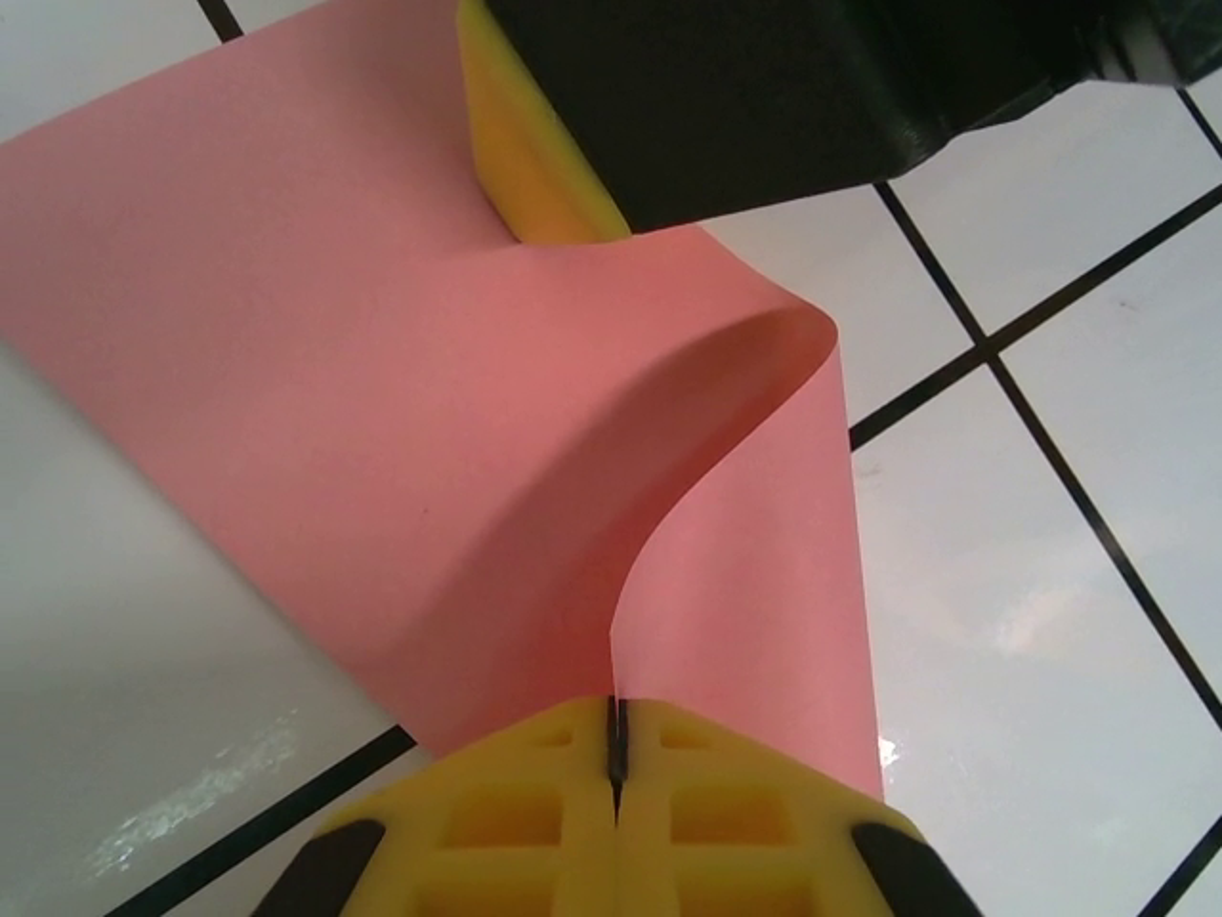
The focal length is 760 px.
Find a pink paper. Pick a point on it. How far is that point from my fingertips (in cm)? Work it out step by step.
Where the fingertips would meet: at (618, 738), depth ≈ 9.4 cm
Pink paper: at (461, 440), depth ≈ 11.8 cm
Ahead = object depth - fingertip depth = 11.8 - 9.4 = 2.4 cm
Right of the fingertips ≈ -2.4 cm
Down from the fingertips ≈ -3.8 cm
Total distance = sqrt(ahead^2 + right^2 + down^2) = sqrt(2.4^2 + (-2.4)^2 + (-3.8)^2) = 5.1 cm
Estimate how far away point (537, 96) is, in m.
0.09
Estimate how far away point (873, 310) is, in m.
0.15
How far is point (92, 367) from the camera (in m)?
0.11
